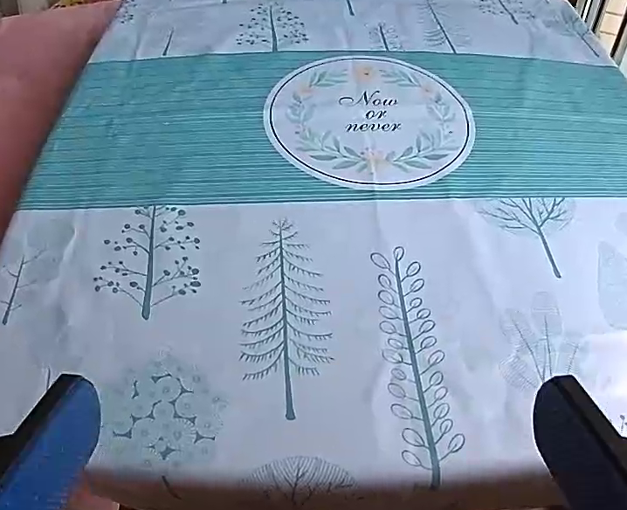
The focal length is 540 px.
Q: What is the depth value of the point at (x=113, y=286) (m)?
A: It's 0.380 m away.
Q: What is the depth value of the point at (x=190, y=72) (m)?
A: It's 0.542 m away.
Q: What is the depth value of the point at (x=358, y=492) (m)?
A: It's 0.307 m away.
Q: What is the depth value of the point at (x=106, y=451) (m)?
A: It's 0.306 m away.
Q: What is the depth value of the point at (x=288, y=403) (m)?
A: It's 0.330 m away.
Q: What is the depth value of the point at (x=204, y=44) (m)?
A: It's 0.578 m away.
